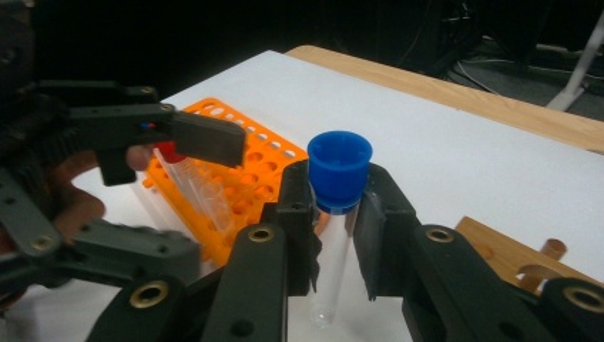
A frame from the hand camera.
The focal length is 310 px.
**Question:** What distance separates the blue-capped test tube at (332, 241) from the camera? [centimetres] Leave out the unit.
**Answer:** 8.9

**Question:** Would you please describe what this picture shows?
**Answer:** A black robotic gripper holds a clear tube with a blue cap above a white tabletop, with an orange rack and another gripper to the left and a wooden piece to the right.

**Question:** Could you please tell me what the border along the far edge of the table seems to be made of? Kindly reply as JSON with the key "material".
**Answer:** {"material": "wood"}

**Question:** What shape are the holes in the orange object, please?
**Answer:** Round

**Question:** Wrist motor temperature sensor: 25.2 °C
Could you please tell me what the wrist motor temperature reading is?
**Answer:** 25.2 °C

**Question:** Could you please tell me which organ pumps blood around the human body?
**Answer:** The heart

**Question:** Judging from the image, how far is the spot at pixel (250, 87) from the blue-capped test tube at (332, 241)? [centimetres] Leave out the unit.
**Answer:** 47.5

